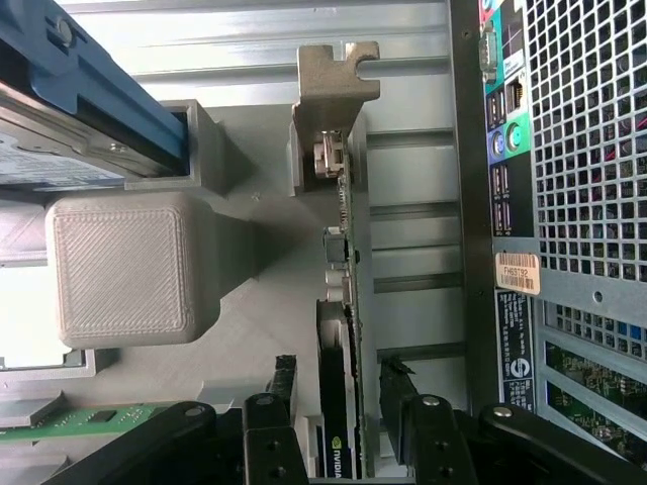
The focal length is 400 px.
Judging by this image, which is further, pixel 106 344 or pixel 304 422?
pixel 304 422

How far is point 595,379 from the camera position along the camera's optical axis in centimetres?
16.5

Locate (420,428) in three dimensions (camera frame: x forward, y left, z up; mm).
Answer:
(89, -22, -41)

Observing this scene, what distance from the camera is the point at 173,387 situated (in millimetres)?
213

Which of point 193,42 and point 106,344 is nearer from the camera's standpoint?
point 106,344

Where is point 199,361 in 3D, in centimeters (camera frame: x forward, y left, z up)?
(21.3, 6.6, -6.1)

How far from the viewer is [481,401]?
0.690ft

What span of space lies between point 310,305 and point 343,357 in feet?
0.258

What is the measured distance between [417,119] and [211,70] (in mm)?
115

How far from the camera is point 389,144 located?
0.719 feet

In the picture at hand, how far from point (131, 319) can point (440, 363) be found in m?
0.188

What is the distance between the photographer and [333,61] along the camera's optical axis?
92 mm

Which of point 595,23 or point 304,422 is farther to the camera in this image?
point 304,422

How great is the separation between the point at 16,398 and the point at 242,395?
0.390ft

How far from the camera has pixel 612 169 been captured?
0.123 metres

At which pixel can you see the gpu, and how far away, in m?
[345,293], 0.140 m

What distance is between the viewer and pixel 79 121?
0.100m

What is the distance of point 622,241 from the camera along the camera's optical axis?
121mm
